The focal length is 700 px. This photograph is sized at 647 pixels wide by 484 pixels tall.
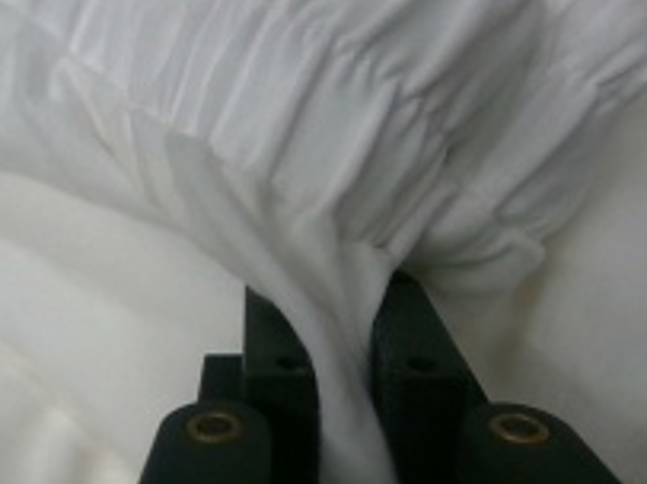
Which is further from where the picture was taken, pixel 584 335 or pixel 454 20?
pixel 584 335

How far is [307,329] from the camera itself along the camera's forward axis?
0.294 ft

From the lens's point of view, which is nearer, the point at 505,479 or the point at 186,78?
the point at 505,479

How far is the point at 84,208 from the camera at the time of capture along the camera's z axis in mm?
141

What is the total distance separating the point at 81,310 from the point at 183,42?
0.213ft

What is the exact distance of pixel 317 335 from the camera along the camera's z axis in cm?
8.9

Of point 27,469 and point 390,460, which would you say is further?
point 27,469

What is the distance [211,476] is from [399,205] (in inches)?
2.03

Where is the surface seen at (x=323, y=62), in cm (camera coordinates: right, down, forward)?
(0.0, -2.4, 9.4)

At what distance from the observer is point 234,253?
0.099 m

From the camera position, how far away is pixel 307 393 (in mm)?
78

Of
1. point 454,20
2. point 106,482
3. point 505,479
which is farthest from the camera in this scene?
point 106,482

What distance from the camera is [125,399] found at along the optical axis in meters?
0.128

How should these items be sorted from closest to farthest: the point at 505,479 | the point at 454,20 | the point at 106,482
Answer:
the point at 505,479, the point at 454,20, the point at 106,482

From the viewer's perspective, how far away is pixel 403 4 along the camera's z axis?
0.306 feet

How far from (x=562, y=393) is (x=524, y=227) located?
37 millimetres

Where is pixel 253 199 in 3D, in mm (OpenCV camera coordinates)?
(-10, -6, 98)

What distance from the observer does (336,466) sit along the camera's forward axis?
0.082 metres

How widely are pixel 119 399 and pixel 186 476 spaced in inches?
2.84

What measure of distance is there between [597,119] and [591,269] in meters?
0.036

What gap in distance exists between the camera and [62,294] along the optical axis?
0.143 metres

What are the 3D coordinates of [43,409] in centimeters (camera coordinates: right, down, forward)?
(-6.1, 3.6, 14.4)
